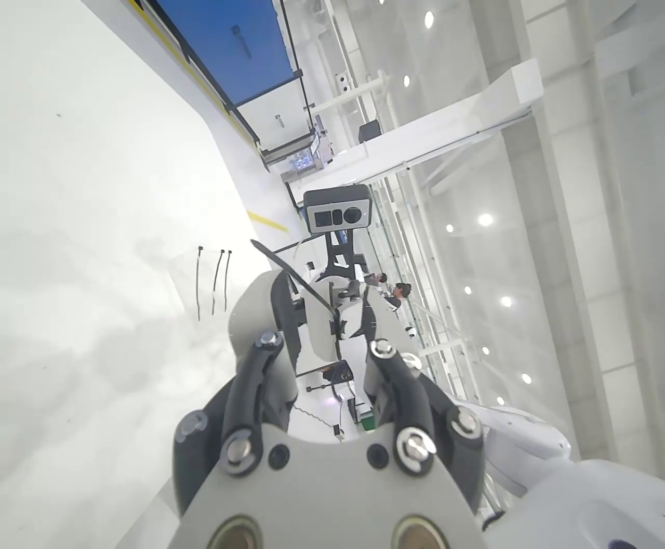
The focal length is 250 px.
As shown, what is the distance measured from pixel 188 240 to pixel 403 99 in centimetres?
558.8

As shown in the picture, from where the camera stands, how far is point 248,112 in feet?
9.278

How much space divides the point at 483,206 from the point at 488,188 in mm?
282

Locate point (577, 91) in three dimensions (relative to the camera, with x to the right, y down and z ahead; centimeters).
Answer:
(232.3, -185.3, 204.7)

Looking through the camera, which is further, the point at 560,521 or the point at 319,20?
the point at 319,20

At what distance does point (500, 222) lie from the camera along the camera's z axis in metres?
3.540

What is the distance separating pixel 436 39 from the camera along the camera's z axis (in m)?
3.292

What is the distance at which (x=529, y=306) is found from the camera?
11.334ft

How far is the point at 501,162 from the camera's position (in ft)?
10.659

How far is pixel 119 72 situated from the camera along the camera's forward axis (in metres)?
0.319

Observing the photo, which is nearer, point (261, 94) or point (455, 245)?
point (261, 94)

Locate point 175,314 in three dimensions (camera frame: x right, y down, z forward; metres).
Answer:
(-0.182, 0.030, 0.281)

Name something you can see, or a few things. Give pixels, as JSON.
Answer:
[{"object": "thin black zip tie", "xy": [290, 272]}]

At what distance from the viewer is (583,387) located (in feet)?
9.651

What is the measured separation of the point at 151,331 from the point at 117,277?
2.43 inches

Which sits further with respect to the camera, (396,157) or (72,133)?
(396,157)

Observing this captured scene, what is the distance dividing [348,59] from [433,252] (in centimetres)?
423.7

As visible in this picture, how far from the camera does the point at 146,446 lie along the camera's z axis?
0.642ft
